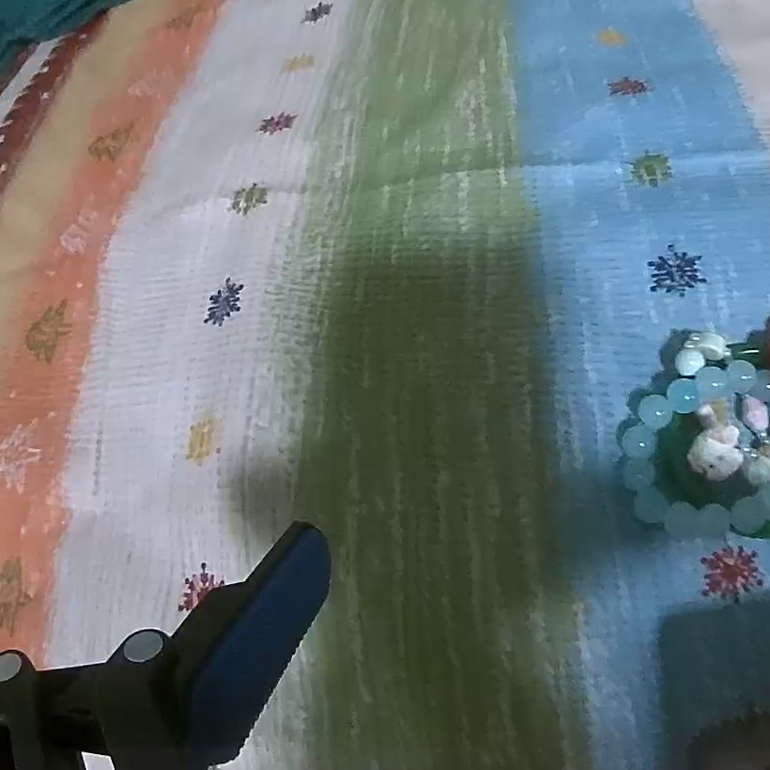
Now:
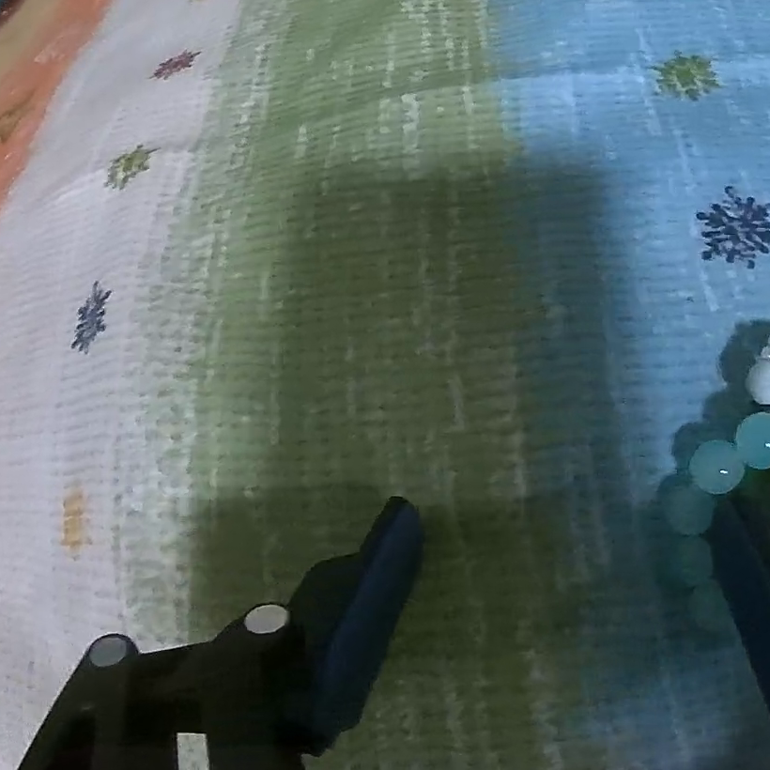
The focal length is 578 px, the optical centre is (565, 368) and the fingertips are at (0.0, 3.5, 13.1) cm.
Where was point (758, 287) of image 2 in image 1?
[685, 309]
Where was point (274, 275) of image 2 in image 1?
[366, 285]
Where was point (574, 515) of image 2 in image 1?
[560, 434]
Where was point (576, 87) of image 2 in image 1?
[574, 175]
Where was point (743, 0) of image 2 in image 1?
[696, 109]
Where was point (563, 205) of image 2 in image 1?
[562, 253]
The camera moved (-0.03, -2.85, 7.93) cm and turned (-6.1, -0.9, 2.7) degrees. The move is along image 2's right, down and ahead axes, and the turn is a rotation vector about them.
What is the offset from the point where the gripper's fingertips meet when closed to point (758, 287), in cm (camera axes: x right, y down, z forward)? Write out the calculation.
Match in image 1: (685, 309)
Lens distortion: too large to triangulate
Depth by eye ≈ 13.6 cm
Right of the camera ≈ 4.8 cm
Down from the camera ≈ -2.0 cm
Offset = (right, down, depth) - fingertips = (4.8, -2.0, 13.6) - (0.0, 3.5, 13.1) = (4.8, -5.5, 0.5) cm
Between the fingers? no
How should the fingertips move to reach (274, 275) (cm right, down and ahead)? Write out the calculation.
Match in image 1: (366, 285)
Lens distortion: too large to triangulate
Depth by eye ≈ 13.7 cm
Right of the camera ≈ -7.6 cm
Down from the camera ≈ -2.4 cm
Offset = (right, down, depth) - fingertips = (-7.6, -2.4, 13.7) - (0.0, 3.5, 13.1) = (-7.6, -5.9, 0.6) cm
Between the fingers? no
